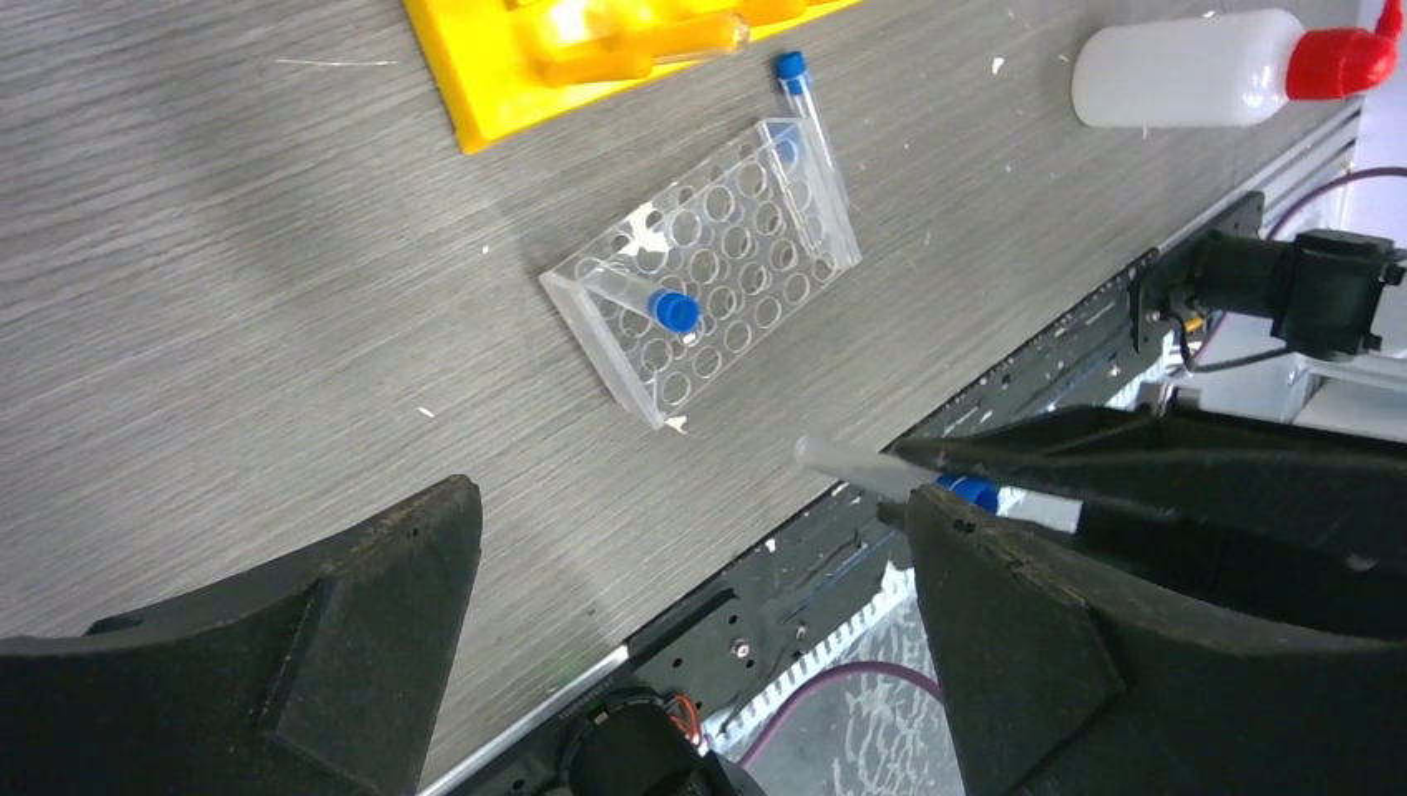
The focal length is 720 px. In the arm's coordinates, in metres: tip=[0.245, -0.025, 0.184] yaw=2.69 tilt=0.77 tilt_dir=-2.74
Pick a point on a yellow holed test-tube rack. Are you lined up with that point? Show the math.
Yellow holed test-tube rack: at (530, 58)
Where the gripper would land if lowered vertically: (464, 333)
Offset right in the image ≈ 0.028 m
Offset up in the image ≈ 0.101 m
Image right, in the arm's axes = (cos(yaw), sin(yaw)) = (cos(2.69), sin(2.69)) = (-0.900, 0.436)
Image up, in the arm's axes = (-sin(yaw), cos(yaw)) = (-0.436, -0.900)
Move = offset right × image right + offset up × image up = 0.028 × (-0.900, 0.436) + 0.101 × (-0.436, -0.900) = (-0.069, -0.079) m
Target = tip + move = (0.245, -0.025) + (-0.069, -0.079) = (0.176, -0.104) m
Distance to move = √((-0.069)² + (-0.079)²) = 0.105 m
Lined up (within 0.02 m)? 0.105 ≥ 0.02, so no
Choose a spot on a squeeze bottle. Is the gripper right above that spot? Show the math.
Squeeze bottle: at (1208, 70)
Where the gripper would land if lowered vertically: (464, 333)
Offset right in the image ≈ 0.406 m
Offset up in the image ≈ 0.117 m
Image right, in the arm's axes = (cos(yaw), sin(yaw)) = (cos(2.69), sin(2.69)) = (-0.900, 0.436)
Image up, in the arm's axes = (-sin(yaw), cos(yaw)) = (-0.436, -0.900)
Move = offset right × image right + offset up × image up = 0.406 × (-0.900, 0.436) + 0.117 × (-0.436, -0.900) = (-0.416, 0.072) m
Target = tip + move = (0.245, -0.025) + (-0.416, 0.072) = (-0.171, 0.047) m
Distance to move = √((-0.416)² + 0.072²) = 0.422 m
Lined up (within 0.02 m)? 0.422 ≥ 0.02, so no
